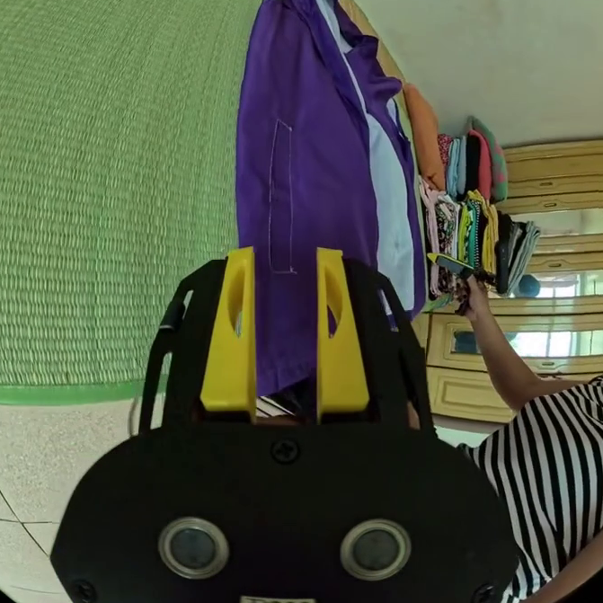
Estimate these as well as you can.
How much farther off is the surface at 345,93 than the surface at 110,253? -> 7.4 inches
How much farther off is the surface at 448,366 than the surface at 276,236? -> 56.7 inches
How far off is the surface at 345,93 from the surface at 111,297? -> 17.0 inches
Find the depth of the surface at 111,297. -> 5.3 inches
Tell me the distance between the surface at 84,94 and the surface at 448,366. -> 83.1 inches
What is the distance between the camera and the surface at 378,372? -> 2.9 inches
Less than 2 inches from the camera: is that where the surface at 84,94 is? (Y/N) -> N
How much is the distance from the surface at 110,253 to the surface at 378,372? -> 6.5 inches
